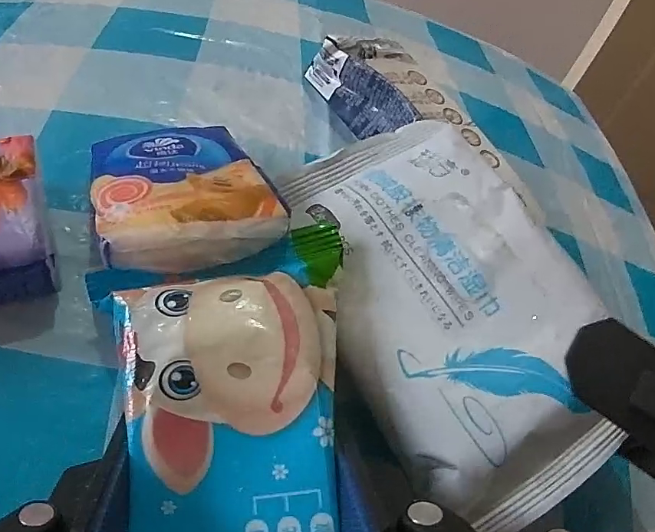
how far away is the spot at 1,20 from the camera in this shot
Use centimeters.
~20.0 centimeters
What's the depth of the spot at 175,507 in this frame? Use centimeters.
~8.8 centimeters
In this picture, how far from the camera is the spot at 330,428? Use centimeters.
~10.5 centimeters
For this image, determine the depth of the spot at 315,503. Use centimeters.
~9.6 centimeters
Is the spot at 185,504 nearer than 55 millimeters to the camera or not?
no
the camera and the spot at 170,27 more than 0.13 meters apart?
yes
